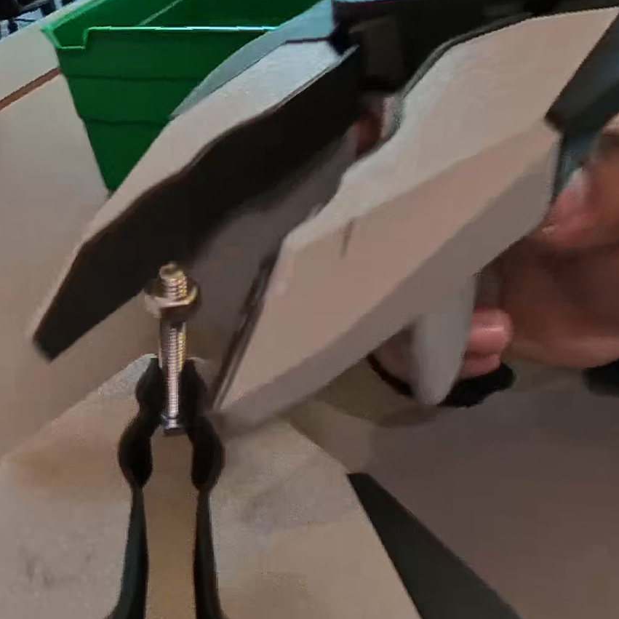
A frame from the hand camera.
Depth comparison of pixel (272, 123) and pixel (131, 452): the farther is pixel (272, 123).
Between pixel (131, 452) and pixel (161, 414), the distance is 2.6 centimeters.
The additional distance from the camera to pixel (58, 190), beyond pixel (596, 298), is 22.1 centimeters.
Pixel (38, 540) lies at roughly 7.1 centimeters from the camera.
The real-world distance between pixel (38, 540) and pixel (272, 123) is approximately 9.8 centimeters.
Taking depth into account, pixel (596, 298) and pixel (164, 157) are 13.2 centimeters apart.
